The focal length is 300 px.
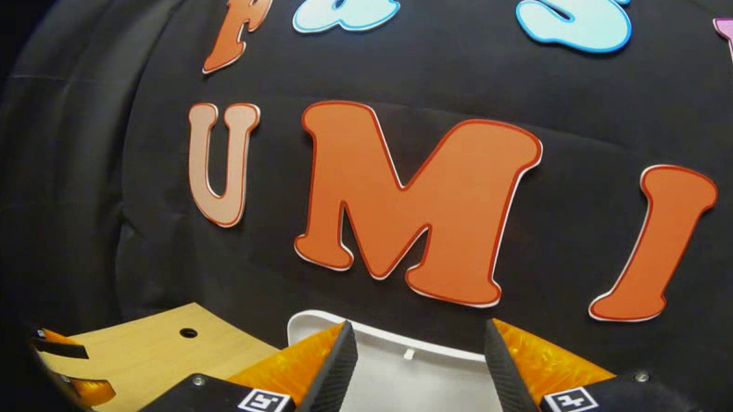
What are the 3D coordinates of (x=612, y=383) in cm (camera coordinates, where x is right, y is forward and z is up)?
(7.2, 5.1, -6.6)

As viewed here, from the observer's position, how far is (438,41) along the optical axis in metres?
0.343

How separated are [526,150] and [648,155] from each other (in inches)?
7.05

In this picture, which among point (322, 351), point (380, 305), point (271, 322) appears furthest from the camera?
point (271, 322)

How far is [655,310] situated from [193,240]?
1.036 metres

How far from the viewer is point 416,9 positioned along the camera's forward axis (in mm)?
346

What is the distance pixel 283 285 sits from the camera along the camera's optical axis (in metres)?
0.566

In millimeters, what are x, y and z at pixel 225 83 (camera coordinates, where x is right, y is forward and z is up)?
(-320, 540, 291)

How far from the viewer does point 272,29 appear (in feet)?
1.527

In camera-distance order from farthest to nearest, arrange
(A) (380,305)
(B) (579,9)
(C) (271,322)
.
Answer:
(C) (271,322) → (A) (380,305) → (B) (579,9)

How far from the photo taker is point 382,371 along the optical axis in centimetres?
17.9

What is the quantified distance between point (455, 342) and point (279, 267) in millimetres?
359

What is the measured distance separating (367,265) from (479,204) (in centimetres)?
20.3

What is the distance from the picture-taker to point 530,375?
3.11 inches

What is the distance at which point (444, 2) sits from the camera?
0.326m

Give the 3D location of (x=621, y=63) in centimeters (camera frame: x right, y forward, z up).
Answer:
(32.6, 23.5, 21.9)

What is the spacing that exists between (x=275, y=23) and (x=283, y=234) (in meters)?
0.467

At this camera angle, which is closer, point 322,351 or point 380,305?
point 322,351

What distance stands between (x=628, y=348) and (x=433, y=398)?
432mm

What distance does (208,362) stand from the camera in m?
0.561

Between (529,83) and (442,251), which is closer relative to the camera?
(529,83)

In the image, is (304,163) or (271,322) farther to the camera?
(271,322)

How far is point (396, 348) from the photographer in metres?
0.168
